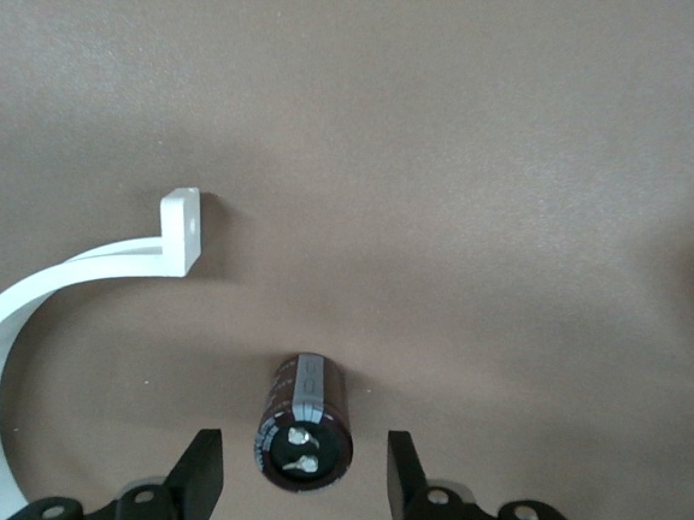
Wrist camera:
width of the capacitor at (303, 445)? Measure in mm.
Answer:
26 millimeters
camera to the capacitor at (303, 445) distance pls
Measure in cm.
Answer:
13.9 centimeters
